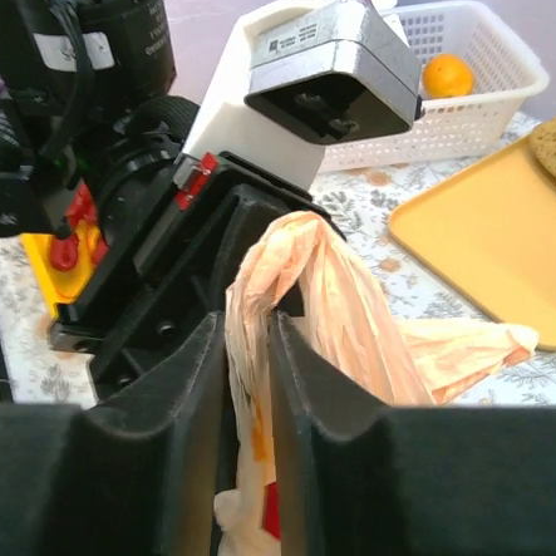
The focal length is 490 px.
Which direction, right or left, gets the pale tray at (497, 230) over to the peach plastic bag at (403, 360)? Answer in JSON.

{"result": "left"}

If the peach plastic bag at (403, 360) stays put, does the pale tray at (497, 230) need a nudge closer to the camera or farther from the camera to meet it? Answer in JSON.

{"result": "closer"}

